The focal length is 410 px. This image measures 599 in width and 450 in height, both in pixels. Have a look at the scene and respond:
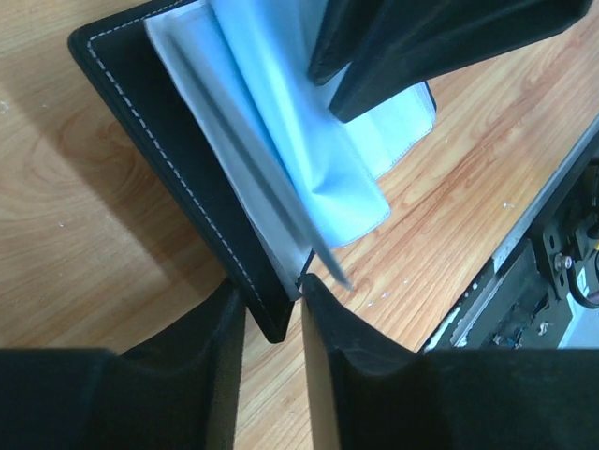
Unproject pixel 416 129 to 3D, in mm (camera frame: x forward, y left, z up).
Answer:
(187, -53, 43)

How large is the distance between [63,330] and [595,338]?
1.457ft

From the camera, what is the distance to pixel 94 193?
121 millimetres

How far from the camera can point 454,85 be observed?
0.24 meters

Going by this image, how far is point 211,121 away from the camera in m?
0.12

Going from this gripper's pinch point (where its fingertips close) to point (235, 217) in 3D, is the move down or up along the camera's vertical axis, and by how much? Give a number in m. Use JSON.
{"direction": "up", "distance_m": 0.022}

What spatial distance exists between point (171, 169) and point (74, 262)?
0.142ft

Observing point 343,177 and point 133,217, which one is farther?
point 343,177

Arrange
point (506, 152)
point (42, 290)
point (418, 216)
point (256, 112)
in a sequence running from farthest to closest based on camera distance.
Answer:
point (506, 152), point (418, 216), point (256, 112), point (42, 290)

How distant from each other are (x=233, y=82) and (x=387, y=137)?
7.4 centimetres

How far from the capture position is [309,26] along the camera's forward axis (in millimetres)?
144

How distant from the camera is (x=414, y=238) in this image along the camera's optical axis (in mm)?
218

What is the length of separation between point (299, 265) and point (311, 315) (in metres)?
0.03

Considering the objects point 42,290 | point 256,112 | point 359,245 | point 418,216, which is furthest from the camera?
point 418,216

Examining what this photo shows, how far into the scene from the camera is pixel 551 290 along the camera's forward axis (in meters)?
0.32

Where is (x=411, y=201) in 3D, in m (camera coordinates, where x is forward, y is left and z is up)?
(0.216, -0.058, 0.013)

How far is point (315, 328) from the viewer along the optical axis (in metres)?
0.10

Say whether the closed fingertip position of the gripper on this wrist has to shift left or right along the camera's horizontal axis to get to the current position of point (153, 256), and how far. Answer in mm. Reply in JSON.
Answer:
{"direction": "left", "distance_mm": 40}

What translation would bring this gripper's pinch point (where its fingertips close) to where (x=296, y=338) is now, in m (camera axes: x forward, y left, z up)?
(0.022, -0.007, -0.028)

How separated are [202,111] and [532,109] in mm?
272

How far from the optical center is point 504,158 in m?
0.27

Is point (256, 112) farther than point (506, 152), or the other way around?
point (506, 152)

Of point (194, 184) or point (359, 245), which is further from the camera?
point (359, 245)

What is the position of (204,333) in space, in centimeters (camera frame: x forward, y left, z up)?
(8.7, 2.1, -2.4)

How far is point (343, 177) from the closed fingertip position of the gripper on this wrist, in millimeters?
46

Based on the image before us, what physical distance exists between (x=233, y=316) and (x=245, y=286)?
1.8 cm

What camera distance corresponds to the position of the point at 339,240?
0.15 metres
